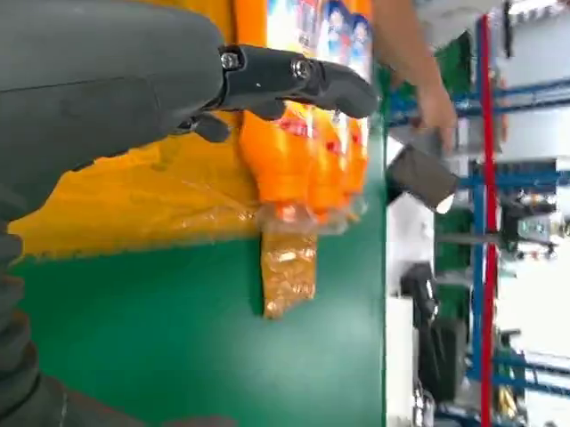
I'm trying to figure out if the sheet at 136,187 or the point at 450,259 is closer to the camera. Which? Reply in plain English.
Of the sheet at 136,187 and the point at 450,259, nearest the camera position is the sheet at 136,187.
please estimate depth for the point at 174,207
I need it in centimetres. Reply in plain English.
Along the camera's viewing axis, the point at 174,207 is 32.7 cm out.
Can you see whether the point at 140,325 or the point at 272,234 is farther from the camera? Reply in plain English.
Out of the point at 140,325 and the point at 272,234, the one further from the camera is the point at 272,234.
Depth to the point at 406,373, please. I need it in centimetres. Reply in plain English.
Seen from the camera, the point at 406,373 lies at a depth of 85.9 cm.
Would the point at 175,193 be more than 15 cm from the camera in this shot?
yes
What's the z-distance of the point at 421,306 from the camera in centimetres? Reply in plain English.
In this image, the depth of the point at 421,306 is roughly 97.5 cm.
